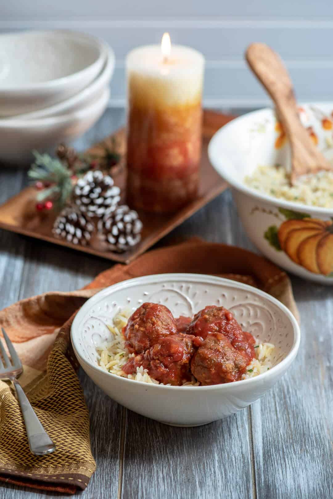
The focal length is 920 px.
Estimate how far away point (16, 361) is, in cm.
67.6
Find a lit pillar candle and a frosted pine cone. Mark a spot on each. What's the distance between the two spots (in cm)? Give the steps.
Lit pillar candle: pixel (163, 126), depth ~ 84.1 cm
Frosted pine cone: pixel (96, 193), depth ~ 84.0 cm
Difference in the image plane ~ 8.8 cm
Depth difference = 84.1 - 84.0 = 0.1 cm
Total distance = sqrt(difference in the image plane**2 + depth difference**2) = sqrt(8.8**2 + 0.1**2) = 8.8 cm
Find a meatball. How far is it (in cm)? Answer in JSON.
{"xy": [167, 359], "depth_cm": 61.7}
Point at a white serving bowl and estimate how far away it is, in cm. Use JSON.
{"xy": [184, 303], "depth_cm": 70.9}
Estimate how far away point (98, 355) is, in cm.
65.2
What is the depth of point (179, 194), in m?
0.872
